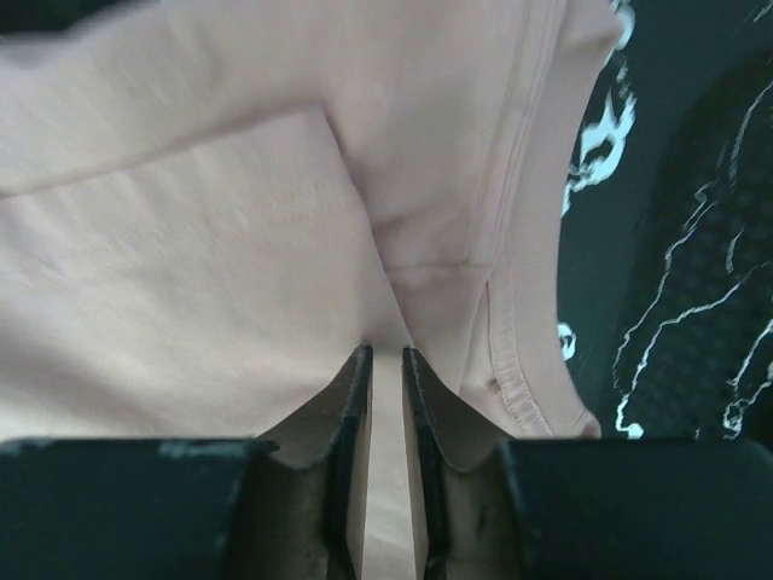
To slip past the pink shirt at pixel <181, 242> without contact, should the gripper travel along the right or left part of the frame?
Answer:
right
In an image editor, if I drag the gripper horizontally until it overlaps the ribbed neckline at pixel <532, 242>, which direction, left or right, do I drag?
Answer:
right
